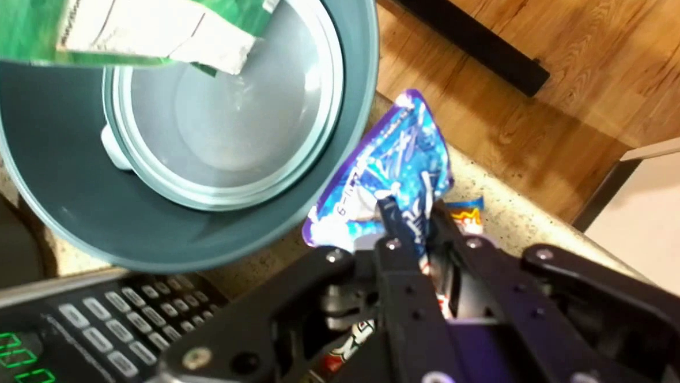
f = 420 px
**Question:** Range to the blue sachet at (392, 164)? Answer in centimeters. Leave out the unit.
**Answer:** 17.2

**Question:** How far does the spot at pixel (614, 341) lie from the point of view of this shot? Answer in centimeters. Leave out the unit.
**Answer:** 10.7

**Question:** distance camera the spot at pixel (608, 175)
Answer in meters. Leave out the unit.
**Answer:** 1.156

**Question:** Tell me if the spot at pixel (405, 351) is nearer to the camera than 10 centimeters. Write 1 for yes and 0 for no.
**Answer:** 1

